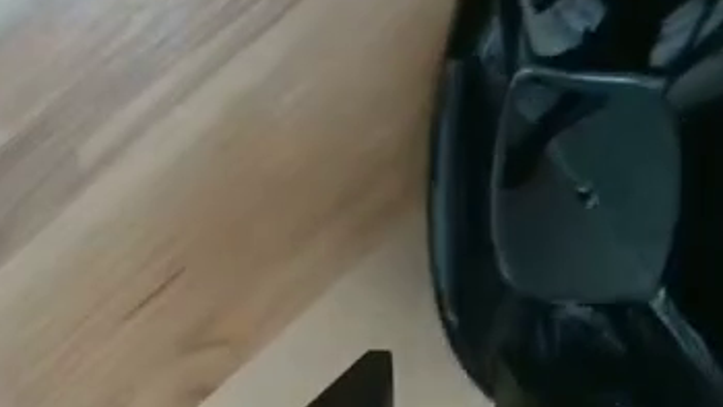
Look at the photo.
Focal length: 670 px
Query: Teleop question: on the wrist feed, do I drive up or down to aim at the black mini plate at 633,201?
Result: The answer is up.
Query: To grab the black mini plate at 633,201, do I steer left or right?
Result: Right, judging by the image.
